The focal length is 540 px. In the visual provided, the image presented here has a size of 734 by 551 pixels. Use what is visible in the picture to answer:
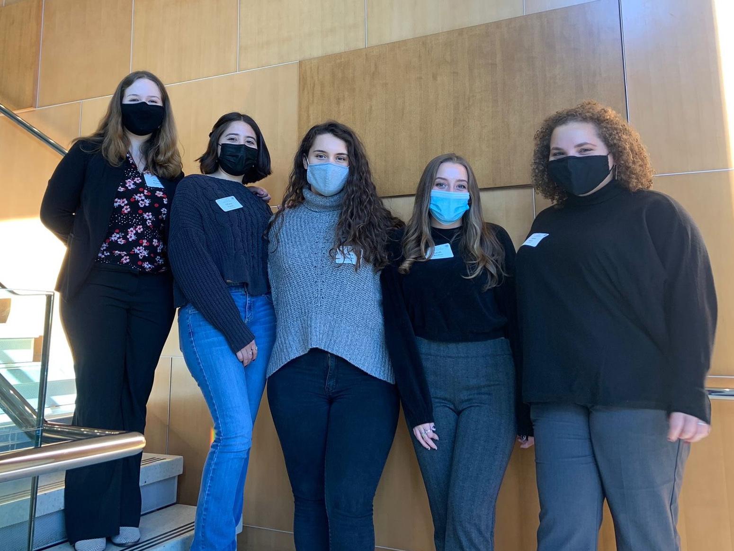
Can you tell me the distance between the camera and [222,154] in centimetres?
203

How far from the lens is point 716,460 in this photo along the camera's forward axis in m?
1.88

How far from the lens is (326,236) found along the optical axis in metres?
1.87

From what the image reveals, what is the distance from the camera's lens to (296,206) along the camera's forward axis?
1.99m

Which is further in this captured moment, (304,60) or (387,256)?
(304,60)

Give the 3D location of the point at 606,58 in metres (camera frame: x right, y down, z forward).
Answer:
(0.94, -0.85, 2.12)

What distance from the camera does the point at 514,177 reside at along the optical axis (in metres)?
2.21

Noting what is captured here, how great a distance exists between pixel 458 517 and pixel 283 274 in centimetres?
94

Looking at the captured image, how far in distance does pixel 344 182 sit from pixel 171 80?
1624 millimetres

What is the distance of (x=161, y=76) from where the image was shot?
3.03 m

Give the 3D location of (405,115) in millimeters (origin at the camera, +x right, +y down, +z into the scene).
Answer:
(170, -713, 2416)

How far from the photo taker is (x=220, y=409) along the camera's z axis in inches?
67.7

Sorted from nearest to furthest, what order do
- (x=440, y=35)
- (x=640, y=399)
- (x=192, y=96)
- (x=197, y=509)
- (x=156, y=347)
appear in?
1. (x=640, y=399)
2. (x=197, y=509)
3. (x=156, y=347)
4. (x=440, y=35)
5. (x=192, y=96)

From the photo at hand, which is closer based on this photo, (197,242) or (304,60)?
(197,242)

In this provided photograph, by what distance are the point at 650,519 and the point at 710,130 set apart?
1.40m

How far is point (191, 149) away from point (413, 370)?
1.86m

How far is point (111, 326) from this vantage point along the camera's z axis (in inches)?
73.6

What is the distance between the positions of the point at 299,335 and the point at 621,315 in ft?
3.10

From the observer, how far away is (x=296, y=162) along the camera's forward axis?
2021 millimetres

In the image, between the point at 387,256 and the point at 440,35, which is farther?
the point at 440,35

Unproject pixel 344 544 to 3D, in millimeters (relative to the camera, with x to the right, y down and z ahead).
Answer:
(-66, 770, 1555)

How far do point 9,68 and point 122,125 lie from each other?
2.09 metres

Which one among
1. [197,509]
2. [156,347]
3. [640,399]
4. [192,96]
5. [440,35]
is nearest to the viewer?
[640,399]
